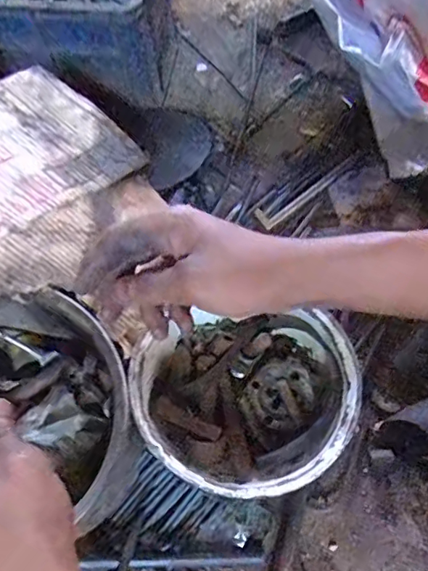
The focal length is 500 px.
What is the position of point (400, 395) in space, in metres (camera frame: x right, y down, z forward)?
(0.221, 0.130, 0.562)

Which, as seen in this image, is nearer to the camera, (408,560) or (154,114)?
(408,560)

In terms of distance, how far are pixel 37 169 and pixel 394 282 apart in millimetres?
400

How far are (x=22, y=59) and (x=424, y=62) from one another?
56.6cm

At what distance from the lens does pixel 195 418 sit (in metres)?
0.507

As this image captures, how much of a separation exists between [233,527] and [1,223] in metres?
0.371

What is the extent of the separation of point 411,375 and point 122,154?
425 mm

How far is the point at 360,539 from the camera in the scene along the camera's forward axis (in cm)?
48.9

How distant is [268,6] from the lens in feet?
3.234

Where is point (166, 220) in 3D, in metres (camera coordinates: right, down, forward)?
(-0.027, -0.038, 0.320)

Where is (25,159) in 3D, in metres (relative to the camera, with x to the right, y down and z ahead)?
(-0.188, -0.123, 0.562)

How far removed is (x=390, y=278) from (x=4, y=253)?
0.339 m

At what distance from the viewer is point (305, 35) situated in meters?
0.903

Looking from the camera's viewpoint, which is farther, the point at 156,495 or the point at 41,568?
the point at 156,495

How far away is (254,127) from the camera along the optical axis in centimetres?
82.1

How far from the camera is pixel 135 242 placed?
33.1cm

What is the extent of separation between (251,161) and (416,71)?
0.260m

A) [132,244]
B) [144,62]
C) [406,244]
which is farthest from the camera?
[144,62]

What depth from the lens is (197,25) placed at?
0.959 m

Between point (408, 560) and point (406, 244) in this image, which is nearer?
point (406, 244)

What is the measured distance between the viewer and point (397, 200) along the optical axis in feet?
2.318

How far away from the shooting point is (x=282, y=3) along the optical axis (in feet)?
3.248

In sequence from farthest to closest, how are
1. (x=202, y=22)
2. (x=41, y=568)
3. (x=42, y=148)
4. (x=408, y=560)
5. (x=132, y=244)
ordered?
(x=202, y=22) → (x=42, y=148) → (x=408, y=560) → (x=132, y=244) → (x=41, y=568)
